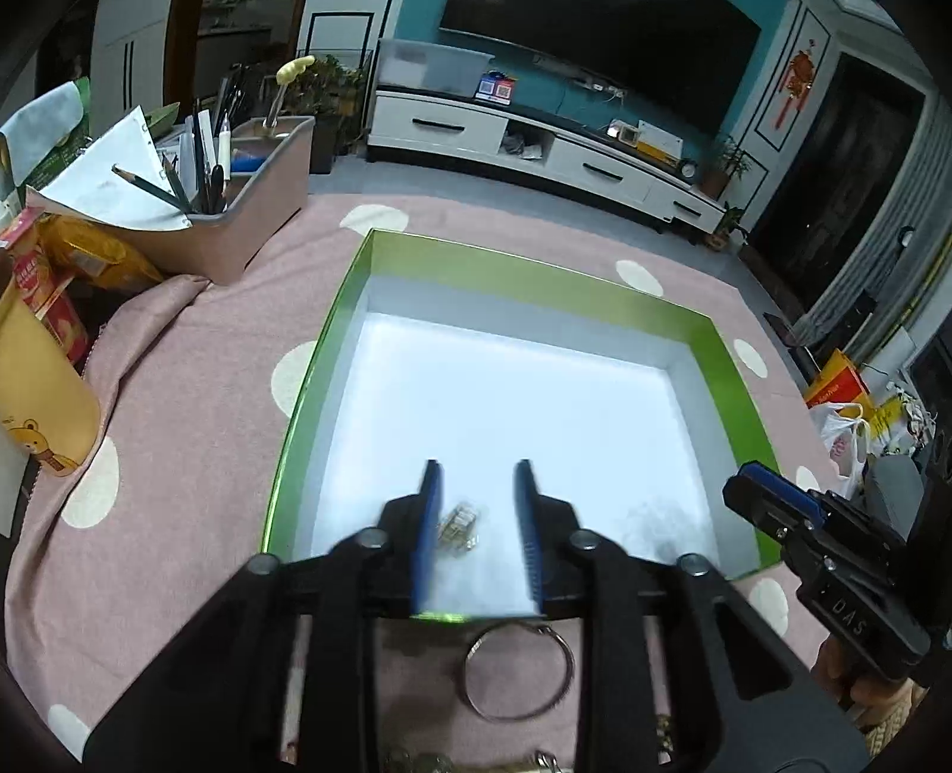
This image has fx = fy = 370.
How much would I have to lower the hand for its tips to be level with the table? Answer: 7.2 cm.
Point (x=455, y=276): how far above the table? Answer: 4.7 cm.
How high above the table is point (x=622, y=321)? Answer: 4.2 cm.
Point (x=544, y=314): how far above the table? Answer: 3.2 cm.
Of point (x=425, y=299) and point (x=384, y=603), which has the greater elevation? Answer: Point (x=384, y=603).
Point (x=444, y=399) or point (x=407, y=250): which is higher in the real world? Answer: Point (x=407, y=250).
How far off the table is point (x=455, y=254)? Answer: 6.4 cm.
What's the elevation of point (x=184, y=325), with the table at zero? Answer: 0.0 cm.
